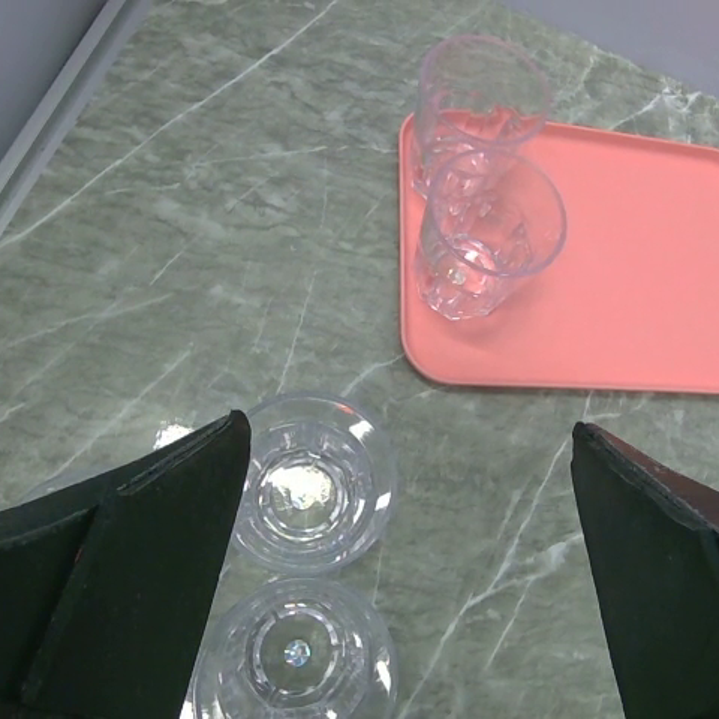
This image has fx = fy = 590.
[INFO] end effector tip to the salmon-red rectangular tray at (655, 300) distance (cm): 35.6
